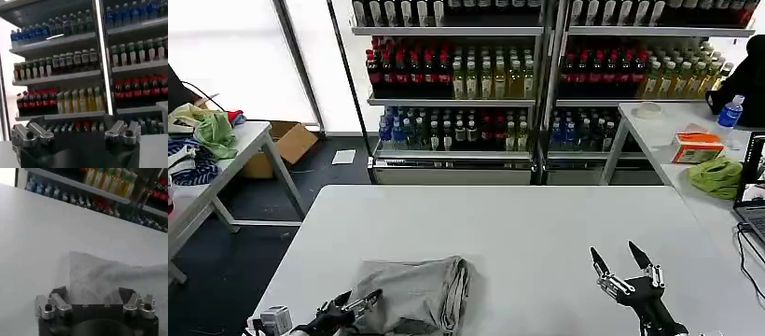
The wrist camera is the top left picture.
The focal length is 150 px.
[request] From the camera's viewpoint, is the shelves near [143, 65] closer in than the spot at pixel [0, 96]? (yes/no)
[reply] Yes
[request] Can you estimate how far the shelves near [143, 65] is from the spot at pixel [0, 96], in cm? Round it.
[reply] Approximately 199cm
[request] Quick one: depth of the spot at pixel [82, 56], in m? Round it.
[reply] Approximately 1.40m
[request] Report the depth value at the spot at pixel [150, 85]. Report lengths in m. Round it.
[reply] Approximately 1.31m
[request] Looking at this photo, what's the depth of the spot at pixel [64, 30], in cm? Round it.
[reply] Approximately 144cm
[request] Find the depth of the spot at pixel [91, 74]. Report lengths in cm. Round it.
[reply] Approximately 136cm
